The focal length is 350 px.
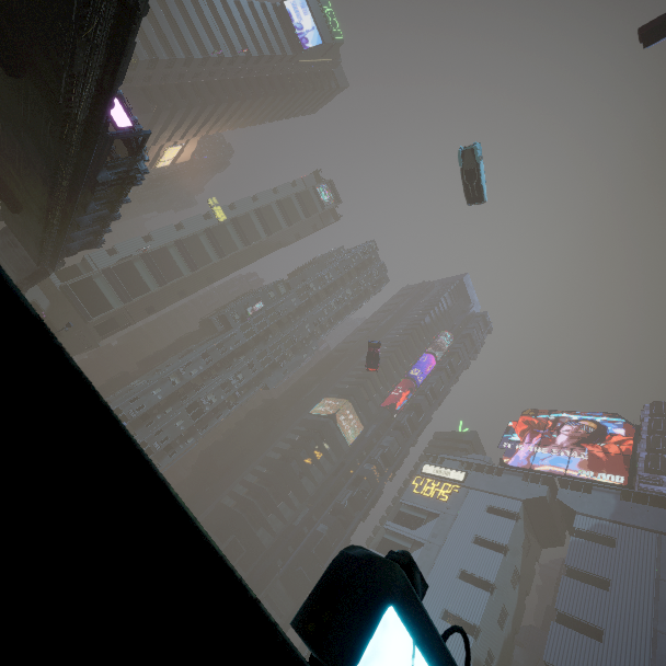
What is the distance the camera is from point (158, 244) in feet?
195

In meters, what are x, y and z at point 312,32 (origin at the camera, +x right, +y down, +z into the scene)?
(-4.07, -59.20, 69.93)

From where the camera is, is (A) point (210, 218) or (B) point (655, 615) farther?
(A) point (210, 218)

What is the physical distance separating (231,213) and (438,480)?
66.7m

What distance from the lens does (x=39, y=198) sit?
20319 millimetres

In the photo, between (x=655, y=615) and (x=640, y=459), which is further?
(x=640, y=459)

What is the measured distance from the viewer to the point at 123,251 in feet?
183

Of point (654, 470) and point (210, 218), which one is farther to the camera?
point (654, 470)

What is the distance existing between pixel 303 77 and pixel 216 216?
39537 millimetres

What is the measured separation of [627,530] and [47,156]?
70.4m

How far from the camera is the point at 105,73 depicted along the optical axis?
1155 centimetres

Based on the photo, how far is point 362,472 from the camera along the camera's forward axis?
73.4m

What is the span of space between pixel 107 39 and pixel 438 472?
248ft

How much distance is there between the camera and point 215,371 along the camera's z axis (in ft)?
196

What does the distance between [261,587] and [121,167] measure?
64.0 meters

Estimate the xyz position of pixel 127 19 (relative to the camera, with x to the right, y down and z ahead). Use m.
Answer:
(-5.66, -8.63, 9.74)

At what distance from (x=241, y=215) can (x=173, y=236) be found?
13.3m

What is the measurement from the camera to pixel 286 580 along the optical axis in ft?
197

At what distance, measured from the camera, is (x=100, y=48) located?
10636 millimetres

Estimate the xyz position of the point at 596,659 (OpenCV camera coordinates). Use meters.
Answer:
(28.47, 35.43, 37.57)

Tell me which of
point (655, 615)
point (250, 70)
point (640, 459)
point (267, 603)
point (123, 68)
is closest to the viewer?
point (123, 68)

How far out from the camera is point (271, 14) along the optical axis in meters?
66.0

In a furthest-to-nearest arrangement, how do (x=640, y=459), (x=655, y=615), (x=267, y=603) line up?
1. (x=640, y=459)
2. (x=267, y=603)
3. (x=655, y=615)
